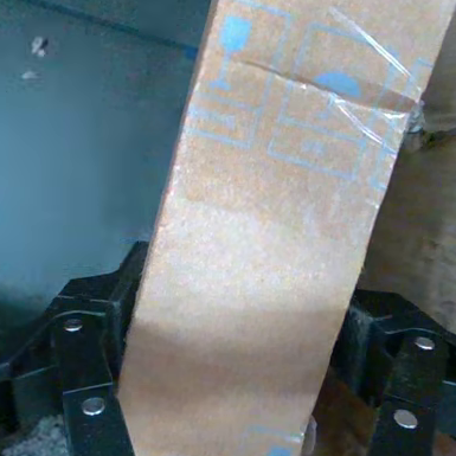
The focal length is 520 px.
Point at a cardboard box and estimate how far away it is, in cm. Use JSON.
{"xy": [323, 37], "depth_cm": 11.5}
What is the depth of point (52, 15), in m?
0.282
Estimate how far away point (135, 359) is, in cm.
12.7
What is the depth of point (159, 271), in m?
0.123
